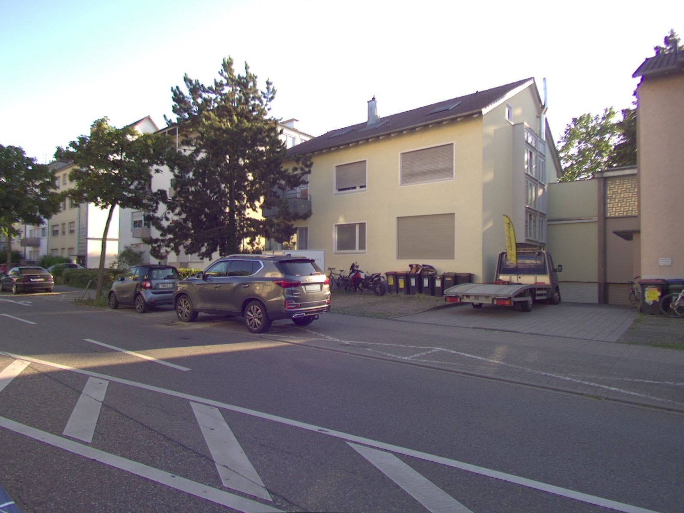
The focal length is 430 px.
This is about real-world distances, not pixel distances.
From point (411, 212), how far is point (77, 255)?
38779mm

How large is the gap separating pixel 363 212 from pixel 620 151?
1362 inches

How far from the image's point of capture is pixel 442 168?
1957 cm

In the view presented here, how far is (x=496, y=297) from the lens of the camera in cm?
1294

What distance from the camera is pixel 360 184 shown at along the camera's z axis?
2218 centimetres

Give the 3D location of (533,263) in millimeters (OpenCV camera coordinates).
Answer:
(7411, 288, 17253)

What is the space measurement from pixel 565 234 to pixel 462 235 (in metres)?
11.4

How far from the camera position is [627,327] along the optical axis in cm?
1136

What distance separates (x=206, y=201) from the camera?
19007 mm

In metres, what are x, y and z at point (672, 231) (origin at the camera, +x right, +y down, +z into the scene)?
(10.60, -0.78, 14.62)

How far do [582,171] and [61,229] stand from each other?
194ft

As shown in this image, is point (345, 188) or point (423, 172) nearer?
point (423, 172)

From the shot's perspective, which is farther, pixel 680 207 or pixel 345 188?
pixel 345 188

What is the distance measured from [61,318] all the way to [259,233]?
8448 mm

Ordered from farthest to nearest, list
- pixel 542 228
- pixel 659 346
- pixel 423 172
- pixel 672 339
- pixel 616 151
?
pixel 616 151 → pixel 542 228 → pixel 423 172 → pixel 672 339 → pixel 659 346

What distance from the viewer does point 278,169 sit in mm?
19794

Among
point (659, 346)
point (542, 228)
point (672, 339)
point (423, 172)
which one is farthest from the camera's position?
point (542, 228)

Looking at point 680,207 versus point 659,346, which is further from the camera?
point 680,207

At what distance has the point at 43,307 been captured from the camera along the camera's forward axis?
14664mm

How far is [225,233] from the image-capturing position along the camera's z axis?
67.1 ft

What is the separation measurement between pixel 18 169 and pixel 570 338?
27.4 m

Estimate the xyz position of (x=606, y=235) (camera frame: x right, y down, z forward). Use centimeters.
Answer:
(1494, -118, 2541)

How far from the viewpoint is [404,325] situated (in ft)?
36.9
